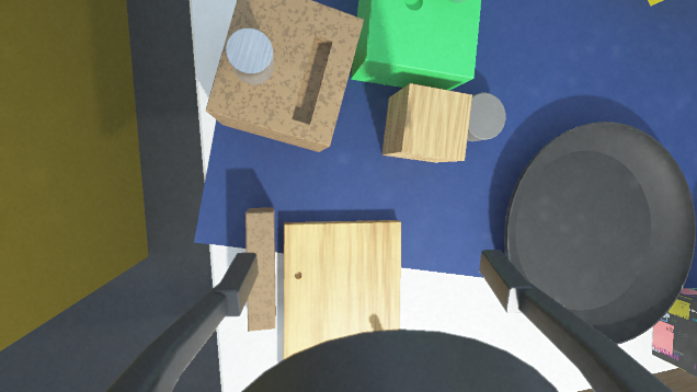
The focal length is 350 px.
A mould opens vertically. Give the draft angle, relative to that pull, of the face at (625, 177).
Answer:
90 degrees
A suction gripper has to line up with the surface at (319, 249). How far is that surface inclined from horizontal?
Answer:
0 degrees
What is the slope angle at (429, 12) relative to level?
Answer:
0 degrees
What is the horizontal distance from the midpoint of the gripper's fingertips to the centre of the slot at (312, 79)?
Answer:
3.9 inches
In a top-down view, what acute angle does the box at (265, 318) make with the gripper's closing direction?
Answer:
90 degrees
